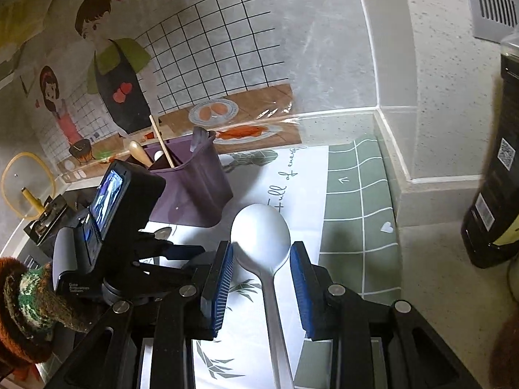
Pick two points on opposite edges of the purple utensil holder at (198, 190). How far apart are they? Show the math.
True size: about 13.4 cm
Opposite edges: (189, 134), (191, 226)
Size in the image = sqrt((191 - 189)^2 + (226 - 134)^2) = 92 px
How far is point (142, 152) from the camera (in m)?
0.350
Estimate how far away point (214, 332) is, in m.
0.066
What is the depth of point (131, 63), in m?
0.374
